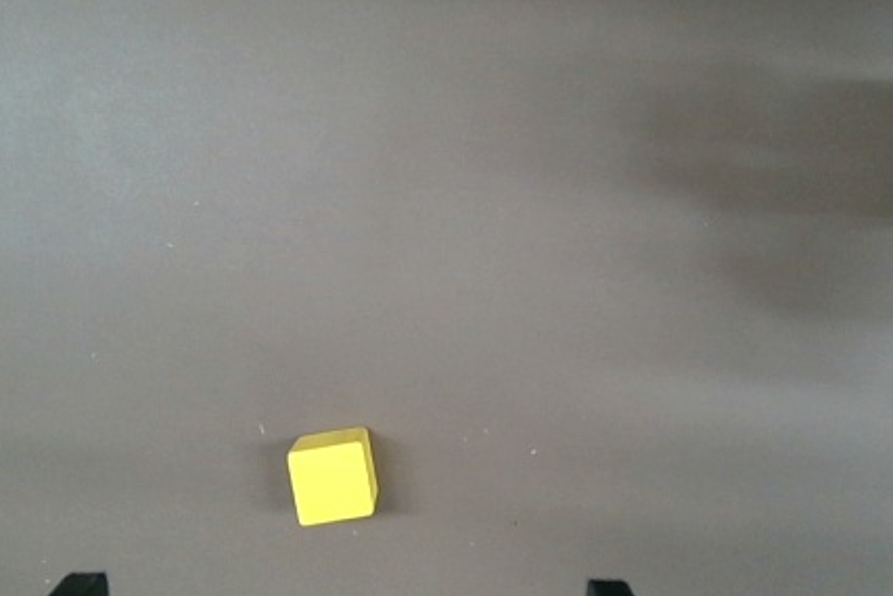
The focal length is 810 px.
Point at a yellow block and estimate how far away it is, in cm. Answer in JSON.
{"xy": [331, 467], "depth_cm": 51.7}
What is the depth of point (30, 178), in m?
0.561
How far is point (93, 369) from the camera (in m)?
0.569
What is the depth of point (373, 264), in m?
0.559
